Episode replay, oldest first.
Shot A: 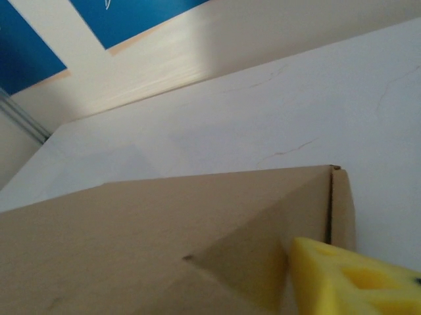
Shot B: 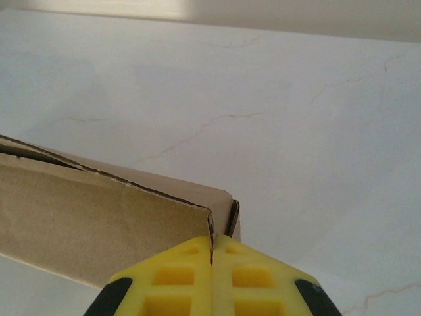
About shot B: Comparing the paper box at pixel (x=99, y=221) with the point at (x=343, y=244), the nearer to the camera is the paper box at pixel (x=99, y=221).
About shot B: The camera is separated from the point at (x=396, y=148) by 312 millimeters.
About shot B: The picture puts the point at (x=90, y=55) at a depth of 492 millimeters.
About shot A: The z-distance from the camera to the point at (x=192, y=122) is 430 millimeters.
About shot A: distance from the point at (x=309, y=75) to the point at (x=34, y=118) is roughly 762 millimeters
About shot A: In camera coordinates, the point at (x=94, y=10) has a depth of 475 millimeters.
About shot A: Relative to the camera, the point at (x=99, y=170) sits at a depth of 460 millimeters.
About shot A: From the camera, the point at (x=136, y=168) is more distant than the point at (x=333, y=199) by 256 millimeters.
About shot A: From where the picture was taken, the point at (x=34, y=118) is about 752 millimeters away.
